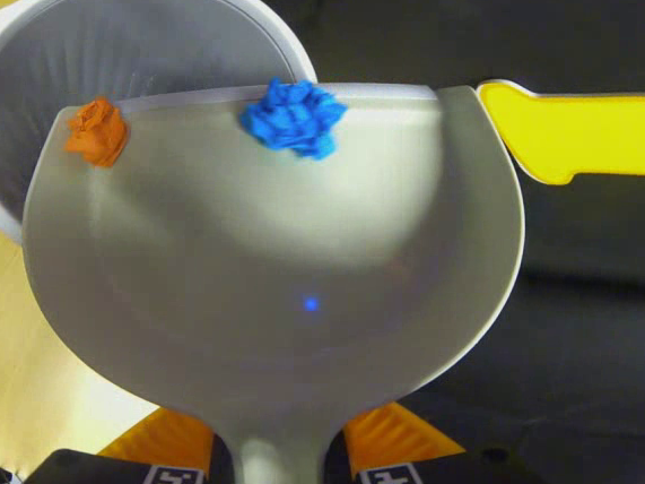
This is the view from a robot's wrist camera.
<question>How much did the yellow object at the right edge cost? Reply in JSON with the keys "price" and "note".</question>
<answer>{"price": null, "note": "The photo doesn't show what it cost, so I can't tell."}</answer>
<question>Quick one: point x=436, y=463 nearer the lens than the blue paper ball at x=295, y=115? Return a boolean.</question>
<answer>True</answer>
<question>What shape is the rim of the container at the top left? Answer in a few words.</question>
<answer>Round, partly out of view</answer>
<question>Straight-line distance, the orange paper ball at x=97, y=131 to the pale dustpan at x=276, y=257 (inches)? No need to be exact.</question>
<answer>Roughly 4 inches</answer>
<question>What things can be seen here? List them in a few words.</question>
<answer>Dustpan, two crumpled balls, round container, yellow object, gripper fingers</answer>
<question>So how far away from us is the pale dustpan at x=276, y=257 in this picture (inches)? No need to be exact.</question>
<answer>Roughly 6 inches</answer>
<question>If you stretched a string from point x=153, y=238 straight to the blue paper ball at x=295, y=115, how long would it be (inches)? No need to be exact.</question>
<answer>Roughly 4 inches</answer>
